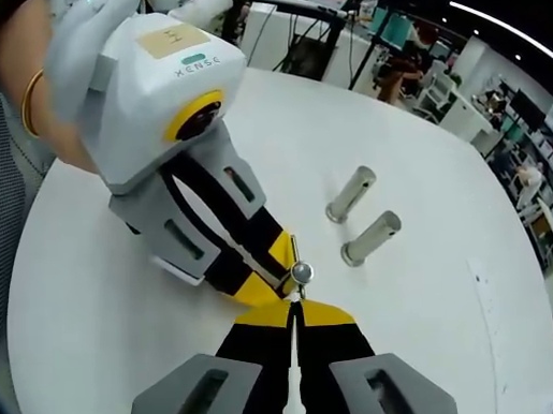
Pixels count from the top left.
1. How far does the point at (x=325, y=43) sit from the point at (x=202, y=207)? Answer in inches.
Roughly 27.4 in.
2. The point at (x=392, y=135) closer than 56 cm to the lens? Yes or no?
yes
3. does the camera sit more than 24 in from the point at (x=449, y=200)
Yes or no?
no
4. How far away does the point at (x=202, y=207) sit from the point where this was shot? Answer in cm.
Approximately 20.2 cm.
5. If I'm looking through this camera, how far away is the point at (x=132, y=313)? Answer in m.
The depth is 0.131 m.
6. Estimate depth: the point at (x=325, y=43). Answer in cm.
58.9 cm or so.
